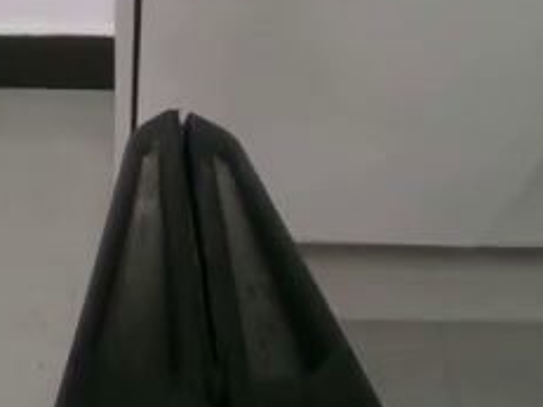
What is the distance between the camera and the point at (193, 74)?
Approx. 0.435 m
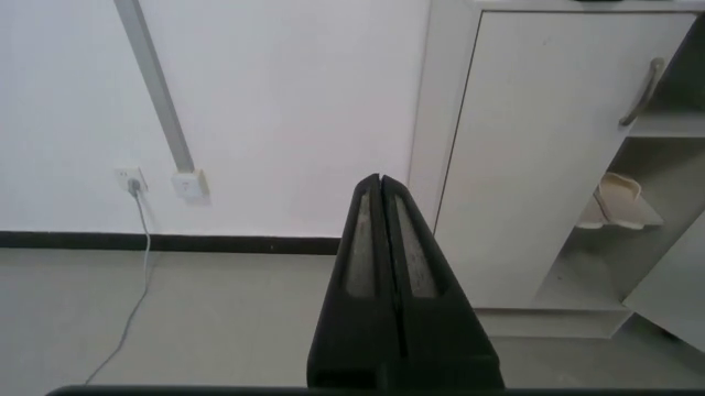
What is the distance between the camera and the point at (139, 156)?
Approx. 0.950 m
